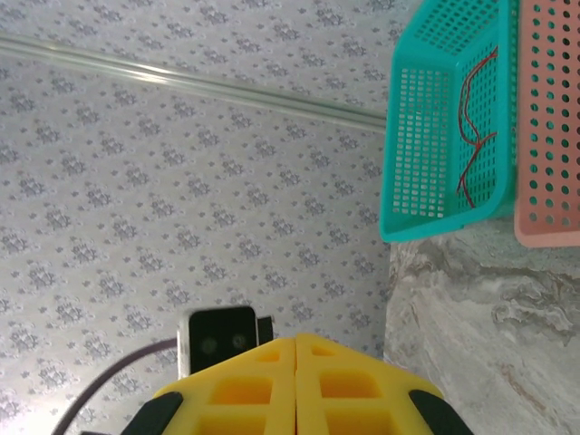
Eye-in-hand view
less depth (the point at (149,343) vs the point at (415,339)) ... The point at (415,339)
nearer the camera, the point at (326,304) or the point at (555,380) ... The point at (555,380)
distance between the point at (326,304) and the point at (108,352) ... 0.443m
